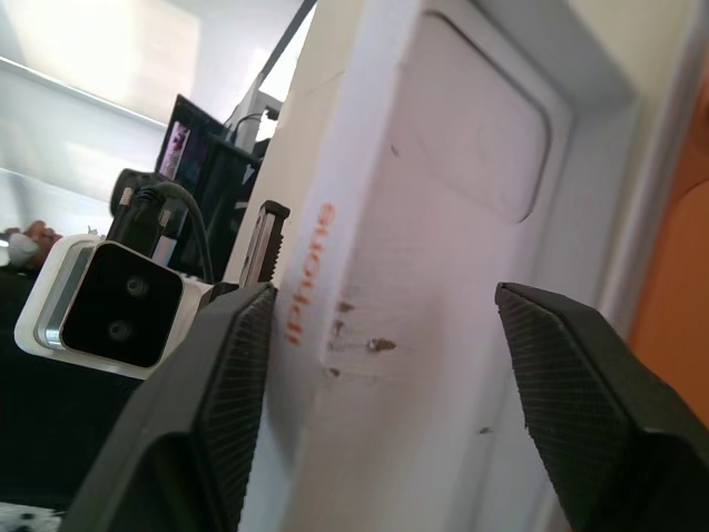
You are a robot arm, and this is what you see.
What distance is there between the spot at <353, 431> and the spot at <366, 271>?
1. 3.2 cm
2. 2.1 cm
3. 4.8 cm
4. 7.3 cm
1

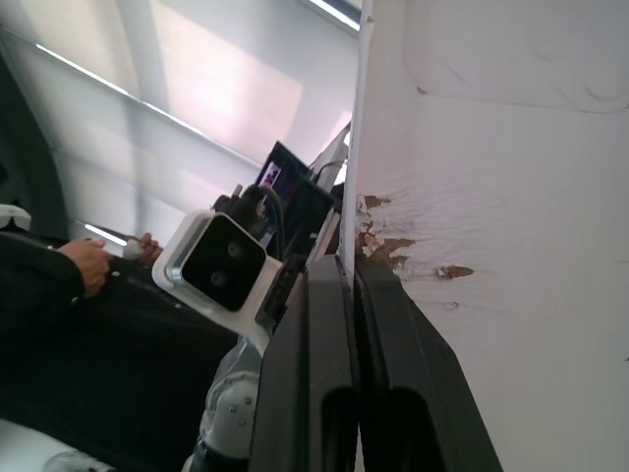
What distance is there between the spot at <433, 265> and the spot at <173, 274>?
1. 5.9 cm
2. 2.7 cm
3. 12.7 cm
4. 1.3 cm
3

